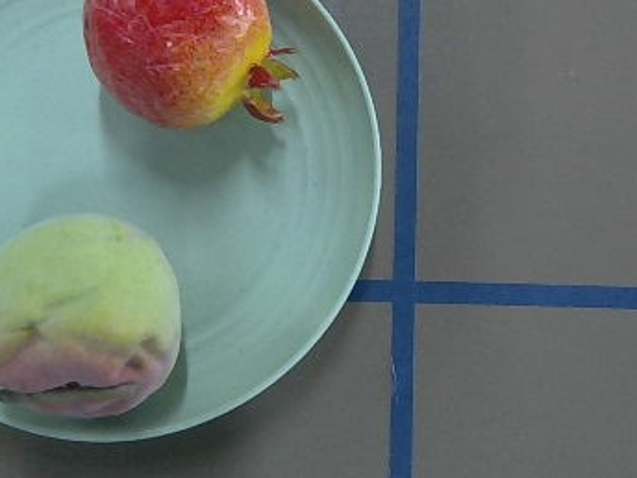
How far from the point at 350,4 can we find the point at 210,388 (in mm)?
191

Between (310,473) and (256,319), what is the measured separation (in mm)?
73

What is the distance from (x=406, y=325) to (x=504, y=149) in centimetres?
9.5

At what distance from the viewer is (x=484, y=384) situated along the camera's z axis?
1.284 feet

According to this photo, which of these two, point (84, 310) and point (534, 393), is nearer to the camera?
point (84, 310)

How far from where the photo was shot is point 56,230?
12.49 inches

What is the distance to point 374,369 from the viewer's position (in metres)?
0.39

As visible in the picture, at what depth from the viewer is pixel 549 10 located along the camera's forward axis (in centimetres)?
41.0

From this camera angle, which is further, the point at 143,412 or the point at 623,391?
the point at 623,391

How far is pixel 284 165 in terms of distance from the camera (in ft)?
1.28

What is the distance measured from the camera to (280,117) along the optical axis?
0.38 m

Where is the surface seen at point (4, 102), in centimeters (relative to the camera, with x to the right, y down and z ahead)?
(-14.3, -6.2, 38.7)

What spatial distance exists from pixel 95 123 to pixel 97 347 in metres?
0.13

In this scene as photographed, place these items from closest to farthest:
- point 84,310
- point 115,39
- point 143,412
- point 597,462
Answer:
1. point 84,310
2. point 115,39
3. point 143,412
4. point 597,462

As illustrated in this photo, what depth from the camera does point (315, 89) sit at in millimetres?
385

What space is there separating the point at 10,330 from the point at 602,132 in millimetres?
277

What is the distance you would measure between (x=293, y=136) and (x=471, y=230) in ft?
0.31

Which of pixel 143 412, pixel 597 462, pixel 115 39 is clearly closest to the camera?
pixel 115 39

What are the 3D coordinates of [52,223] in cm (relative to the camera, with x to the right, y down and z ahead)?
(-10.0, -0.6, 32.3)

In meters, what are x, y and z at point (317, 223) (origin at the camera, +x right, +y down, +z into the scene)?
(0.000, -0.007, 0.384)

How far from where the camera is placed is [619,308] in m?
0.40

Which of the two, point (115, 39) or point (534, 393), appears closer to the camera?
point (115, 39)

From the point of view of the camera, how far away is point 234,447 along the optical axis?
38.5 cm
